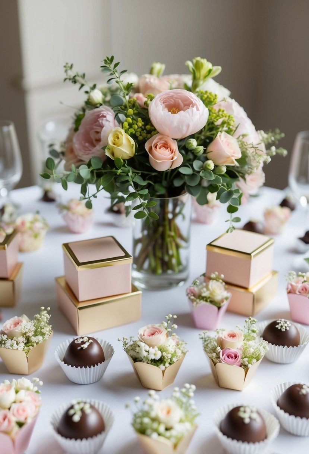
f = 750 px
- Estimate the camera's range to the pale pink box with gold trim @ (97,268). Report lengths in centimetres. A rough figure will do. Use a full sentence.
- The pale pink box with gold trim @ (97,268) appears at a camera distance of 89 cm.
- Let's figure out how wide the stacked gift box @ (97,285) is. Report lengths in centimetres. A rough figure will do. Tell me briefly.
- In reality, the stacked gift box @ (97,285) is 9 cm wide.
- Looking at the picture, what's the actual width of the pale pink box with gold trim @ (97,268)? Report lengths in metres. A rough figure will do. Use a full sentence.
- The pale pink box with gold trim @ (97,268) is roughly 0.08 m across.
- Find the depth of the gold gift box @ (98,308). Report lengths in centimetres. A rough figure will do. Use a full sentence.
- The z-distance from the camera to the gold gift box @ (98,308) is 91 cm.
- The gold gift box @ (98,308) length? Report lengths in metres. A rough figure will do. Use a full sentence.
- The actual length of the gold gift box @ (98,308) is close to 0.10 m.
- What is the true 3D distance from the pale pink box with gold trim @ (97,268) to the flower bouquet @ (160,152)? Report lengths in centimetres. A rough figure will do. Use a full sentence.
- The real-world distance between the pale pink box with gold trim @ (97,268) and the flower bouquet @ (160,152) is approximately 16 cm.
